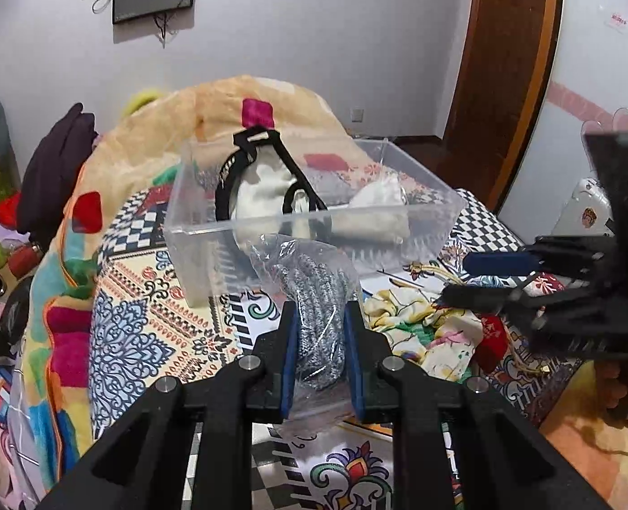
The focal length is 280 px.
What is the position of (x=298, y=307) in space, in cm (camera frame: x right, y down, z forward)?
(-0.7, 2.3, 12.0)

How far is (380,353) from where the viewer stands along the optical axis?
0.09 m

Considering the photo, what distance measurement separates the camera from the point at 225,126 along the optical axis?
23.05 inches

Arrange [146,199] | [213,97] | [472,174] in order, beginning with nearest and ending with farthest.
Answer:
1. [146,199]
2. [213,97]
3. [472,174]

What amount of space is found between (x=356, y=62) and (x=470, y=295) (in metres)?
1.75

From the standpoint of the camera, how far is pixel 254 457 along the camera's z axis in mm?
131

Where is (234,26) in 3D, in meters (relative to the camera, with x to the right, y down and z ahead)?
(-0.414, -1.131, 0.994)

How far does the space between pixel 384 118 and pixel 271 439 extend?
206.1cm

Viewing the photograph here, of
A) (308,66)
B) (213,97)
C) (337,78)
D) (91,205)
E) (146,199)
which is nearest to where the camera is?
(146,199)

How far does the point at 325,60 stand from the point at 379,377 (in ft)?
5.61

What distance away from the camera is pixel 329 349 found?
4.42 inches

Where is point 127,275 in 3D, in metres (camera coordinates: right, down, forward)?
(-0.175, 0.021, 0.218)

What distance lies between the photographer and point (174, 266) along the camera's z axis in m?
0.17

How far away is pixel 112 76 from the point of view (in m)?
0.87

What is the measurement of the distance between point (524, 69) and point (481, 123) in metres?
0.59

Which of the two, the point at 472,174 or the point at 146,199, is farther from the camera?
the point at 472,174

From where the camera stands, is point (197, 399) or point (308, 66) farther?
point (308, 66)

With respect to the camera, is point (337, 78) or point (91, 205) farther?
point (337, 78)

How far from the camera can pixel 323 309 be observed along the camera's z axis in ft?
0.39

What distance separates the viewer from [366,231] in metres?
0.21

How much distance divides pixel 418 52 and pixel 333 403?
215.7 cm

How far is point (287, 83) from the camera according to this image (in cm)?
71.6

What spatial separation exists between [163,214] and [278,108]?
1.609 ft
